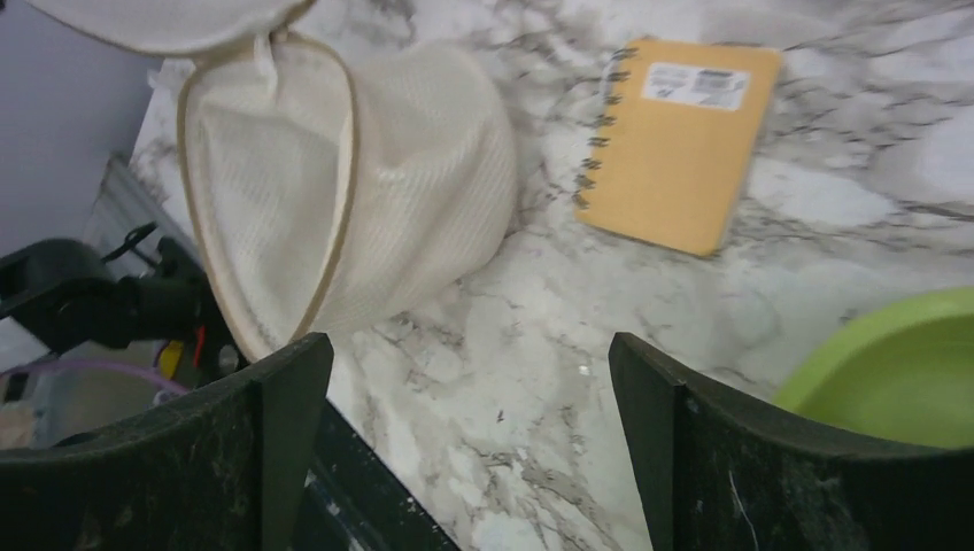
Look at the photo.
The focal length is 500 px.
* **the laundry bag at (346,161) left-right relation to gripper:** left
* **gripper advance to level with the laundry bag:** 12.3 centimeters
